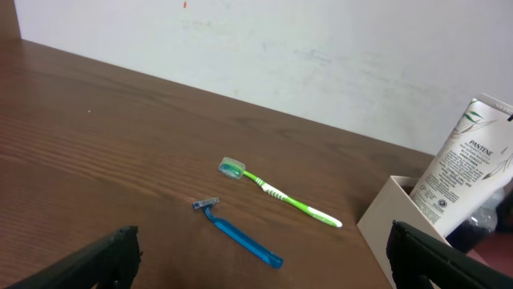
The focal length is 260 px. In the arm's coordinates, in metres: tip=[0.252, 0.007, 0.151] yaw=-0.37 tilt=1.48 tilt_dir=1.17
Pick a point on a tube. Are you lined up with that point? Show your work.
Tube: at (464, 168)
Spot straight below the gripper: below the image
Gap right in the image ≈ 0.208 m
Gap up in the image ≈ 0.133 m
Image right, in the arm's axes = (cos(yaw), sin(yaw)) = (cos(-0.37), sin(-0.37)) = (0.932, -0.362)
Image up, in the arm's axes = (-sin(yaw), cos(yaw)) = (0.362, 0.932)
Move = gap right * image right + gap up * image up = 0.208 * (0.932, -0.362) + 0.133 * (0.362, 0.932) = (0.242, 0.049) m
New position = tip + move = (0.252, 0.007) + (0.242, 0.049) = (0.494, 0.056) m
Length of the move = sqrt(0.242^2 + 0.049^2) = 0.247 m
Lined up (within 0.02 m)? 0.247 >= 0.02, so no
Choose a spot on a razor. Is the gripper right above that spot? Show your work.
Razor: at (240, 236)
Spot straight below the gripper: below the image
Gap right in the image ≈ 0.027 m
Gap up in the image ≈ 0.130 m
Image right, in the arm's axes = (cos(yaw), sin(yaw)) = (cos(-0.37), sin(-0.37)) = (0.932, -0.362)
Image up, in the arm's axes = (-sin(yaw), cos(yaw)) = (0.362, 0.932)
Move = gap right * image right + gap up * image up = 0.027 * (0.932, -0.362) + 0.130 * (0.362, 0.932) = (0.072, 0.111) m
New position = tip + move = (0.252, 0.007) + (0.072, 0.111) = (0.324, 0.118) m
Length of the move = sqrt(0.072^2 + 0.111^2) = 0.132 m
Lined up (within 0.02 m)? 0.132 >= 0.02, so no
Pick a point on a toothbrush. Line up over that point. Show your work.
Toothbrush: at (276, 193)
Spot straight below the gripper: below the image
Gap right in the image ≈ 0.073 m
Gap up in the image ≈ 0.212 m
Image right, in the arm's axes = (cos(yaw), sin(yaw)) = (cos(-0.37), sin(-0.37)) = (0.932, -0.362)
Image up, in the arm's axes = (-sin(yaw), cos(yaw)) = (0.362, 0.932)
Move = gap right * image right + gap up * image up = 0.073 * (0.932, -0.362) + 0.212 * (0.362, 0.932) = (0.145, 0.171) m
New position = tip + move = (0.252, 0.007) + (0.145, 0.171) = (0.397, 0.178) m
Length of the move = sqrt(0.145^2 + 0.171^2) = 0.224 m
Already lined up (within 0.02 m)? 0.224 >= 0.02, so no
